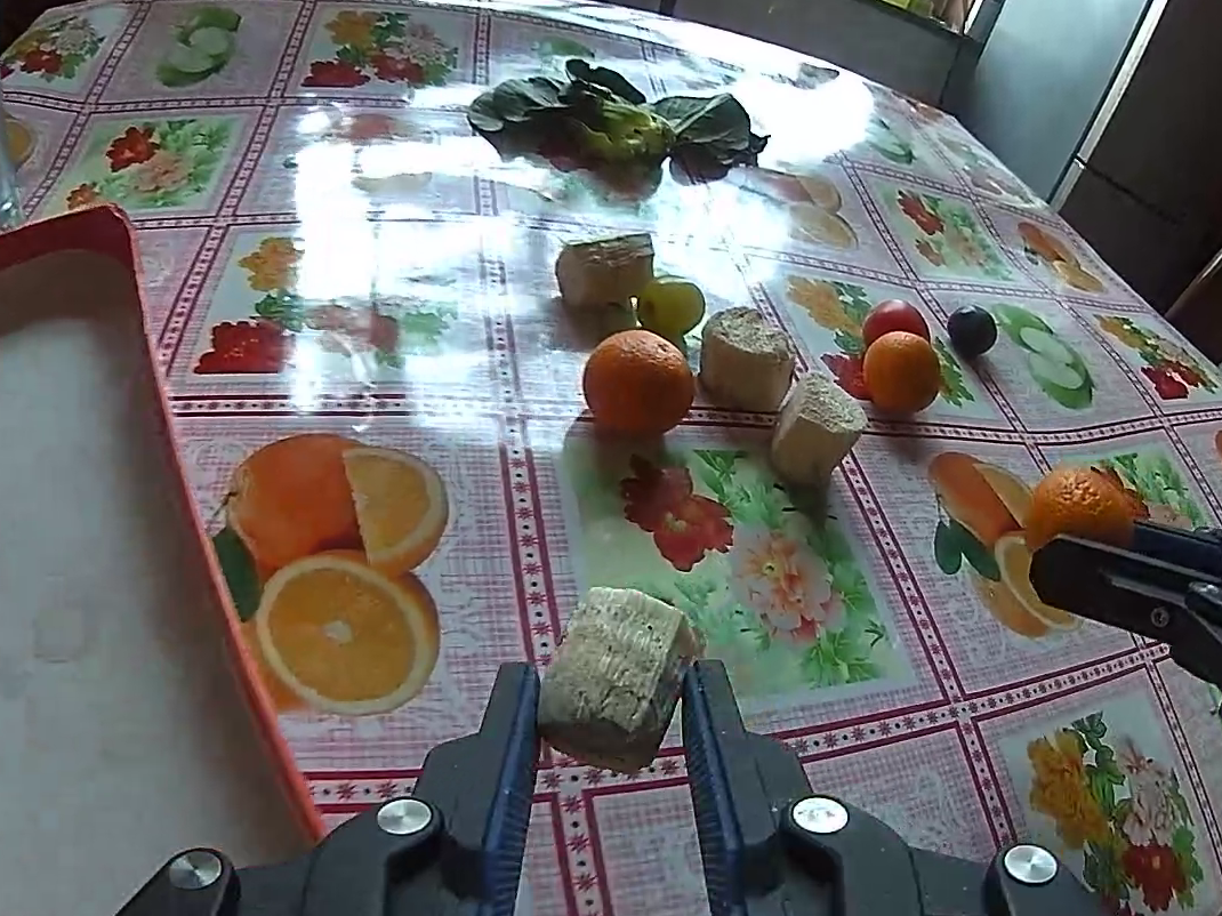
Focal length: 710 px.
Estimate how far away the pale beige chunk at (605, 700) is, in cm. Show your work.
Actual size ≈ 3.1 cm
Edges: (579, 760), (653, 597)
Apparent size = √((653 − 579)² + (760 − 597)²) = 179 px
Distance from the camera = focal length × actual size / apparent size = 710 × 3.1 / 179 = 12.3 cm
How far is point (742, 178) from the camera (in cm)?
39.1
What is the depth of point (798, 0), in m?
1.312
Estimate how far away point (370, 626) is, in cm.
17.0
